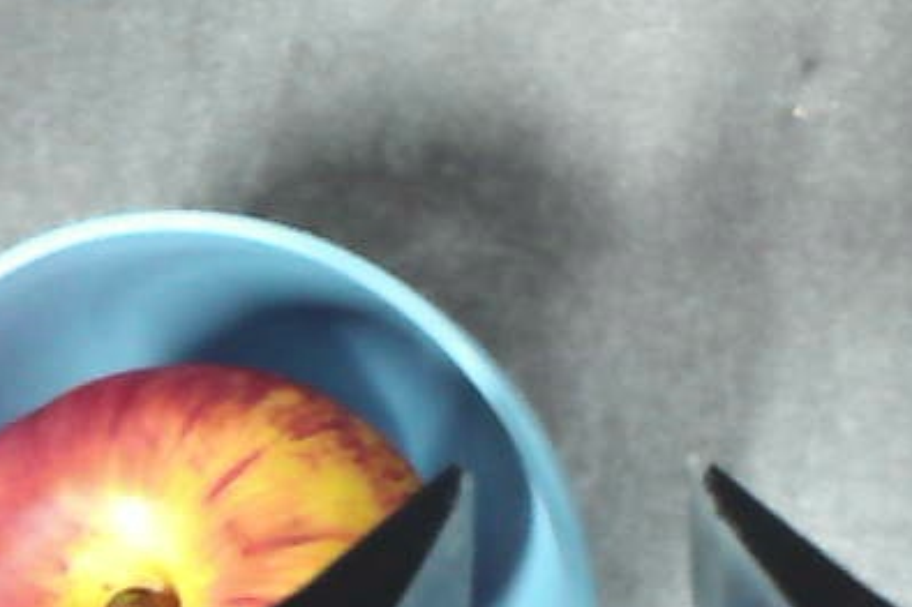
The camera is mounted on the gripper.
**how should the end effector move to reach the apple, relative to itself
Give it in cm. Just the number. Positive means right and up and forward.**
-5.7, -0.5, +0.4

**hand lined up w/ the blue bowl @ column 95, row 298 to within 4 cm?**
No

**How far ahead of your fingertips is the blue bowl, counting only the way the gripper faces? Give it in cm. Just the number.**
4.0

